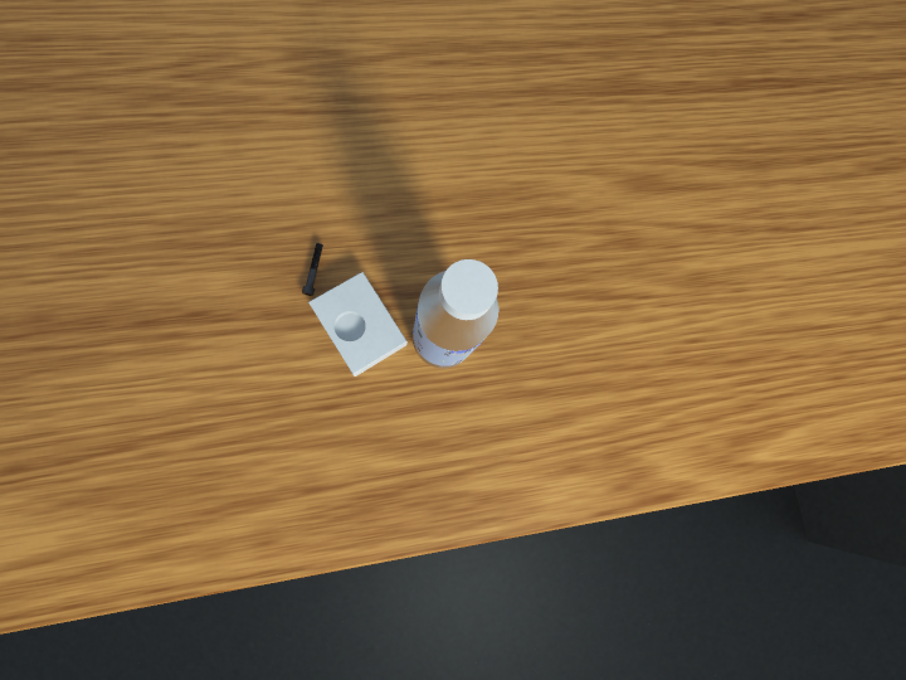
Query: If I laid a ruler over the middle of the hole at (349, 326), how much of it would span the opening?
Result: 2.4 centimetres
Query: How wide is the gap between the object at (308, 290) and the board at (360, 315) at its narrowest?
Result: 0.7 centimetres
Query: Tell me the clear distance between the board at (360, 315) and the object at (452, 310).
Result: 0.5 centimetres
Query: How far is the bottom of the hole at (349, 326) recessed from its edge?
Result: 0.8 centimetres
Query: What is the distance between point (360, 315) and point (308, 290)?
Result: 4.6 centimetres
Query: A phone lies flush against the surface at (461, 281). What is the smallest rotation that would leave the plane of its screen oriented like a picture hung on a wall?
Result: 90 deg
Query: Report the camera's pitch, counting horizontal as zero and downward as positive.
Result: 77 deg
